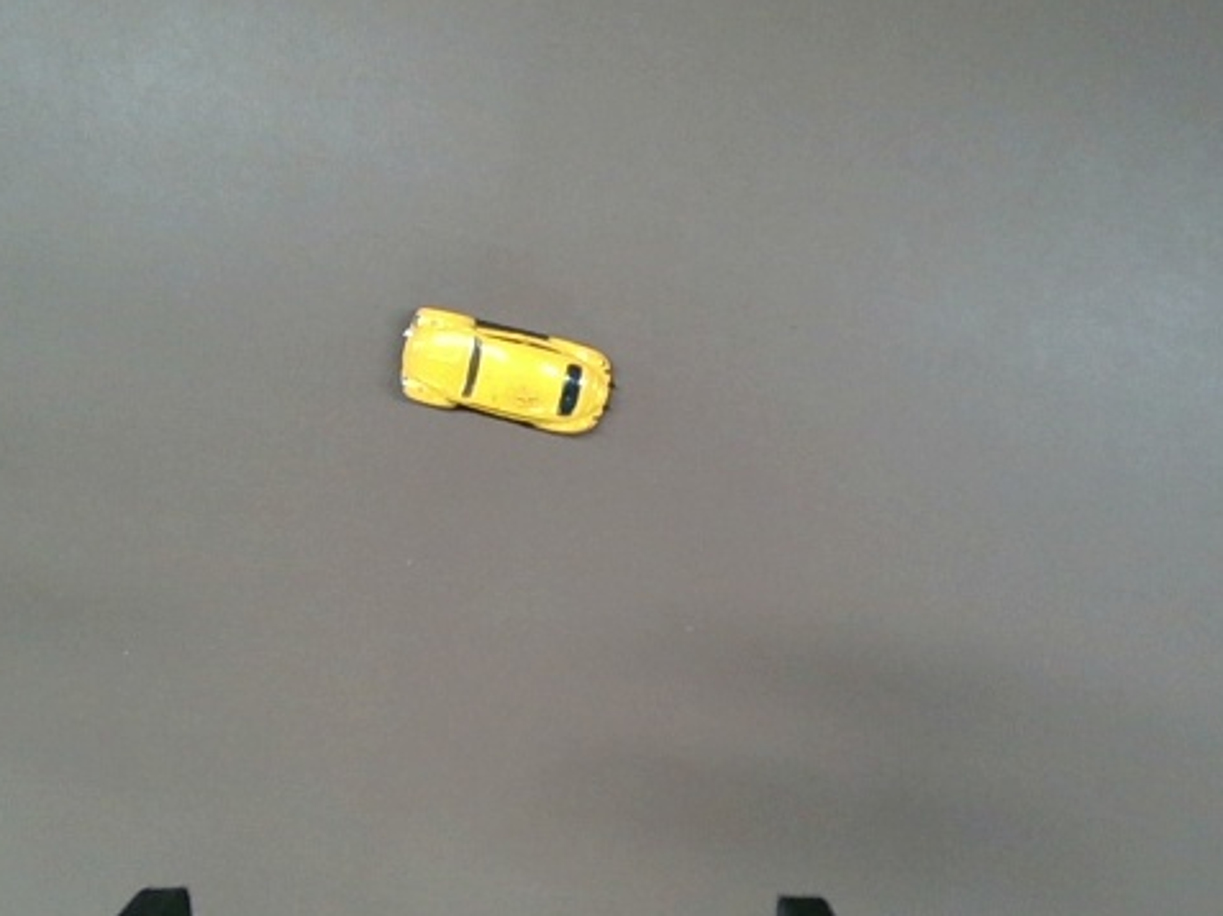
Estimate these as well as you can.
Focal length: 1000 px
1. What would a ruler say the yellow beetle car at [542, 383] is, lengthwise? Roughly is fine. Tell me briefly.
Estimated 0.10m.
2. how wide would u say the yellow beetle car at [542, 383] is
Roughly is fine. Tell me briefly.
The yellow beetle car at [542, 383]: about 0.04m.
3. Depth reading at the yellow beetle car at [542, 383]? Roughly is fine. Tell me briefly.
Depth: 0.49m.
